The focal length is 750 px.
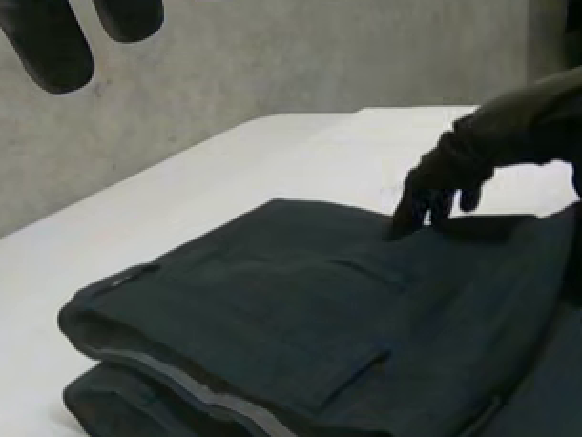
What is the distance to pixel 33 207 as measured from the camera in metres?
0.823

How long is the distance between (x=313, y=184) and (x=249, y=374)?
40.2 cm

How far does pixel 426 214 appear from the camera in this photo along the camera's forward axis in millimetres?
432

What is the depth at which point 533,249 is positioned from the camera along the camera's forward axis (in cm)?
36.9

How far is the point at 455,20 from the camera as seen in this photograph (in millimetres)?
1456

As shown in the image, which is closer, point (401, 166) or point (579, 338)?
point (579, 338)

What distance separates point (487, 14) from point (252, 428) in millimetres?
1415

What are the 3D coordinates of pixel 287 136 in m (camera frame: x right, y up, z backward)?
(-0.003, 0.097, -0.904)

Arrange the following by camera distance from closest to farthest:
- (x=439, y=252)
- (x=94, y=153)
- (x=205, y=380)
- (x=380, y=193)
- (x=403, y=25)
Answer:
1. (x=205, y=380)
2. (x=439, y=252)
3. (x=380, y=193)
4. (x=94, y=153)
5. (x=403, y=25)

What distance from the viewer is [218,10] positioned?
0.998 meters

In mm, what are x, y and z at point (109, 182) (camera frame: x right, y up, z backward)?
(-208, 41, -892)

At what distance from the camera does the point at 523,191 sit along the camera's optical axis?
1.891ft

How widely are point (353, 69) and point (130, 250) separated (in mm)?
674

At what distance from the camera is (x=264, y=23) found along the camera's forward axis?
1065 mm

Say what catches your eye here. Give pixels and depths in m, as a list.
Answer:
- garment [331, 338]: 0.336 m

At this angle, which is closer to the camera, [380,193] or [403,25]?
[380,193]

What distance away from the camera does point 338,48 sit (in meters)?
1.193

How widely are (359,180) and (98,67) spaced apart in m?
0.360
